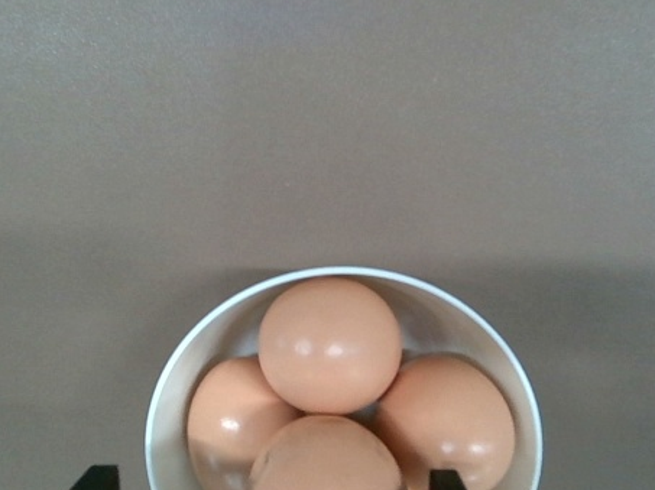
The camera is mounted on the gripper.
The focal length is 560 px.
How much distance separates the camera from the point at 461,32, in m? 0.190m
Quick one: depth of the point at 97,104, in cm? 19.3cm
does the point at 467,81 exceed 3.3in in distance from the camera yep
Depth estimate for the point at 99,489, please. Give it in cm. 13.3cm
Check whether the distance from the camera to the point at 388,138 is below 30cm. yep
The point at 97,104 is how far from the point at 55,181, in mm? 31mm
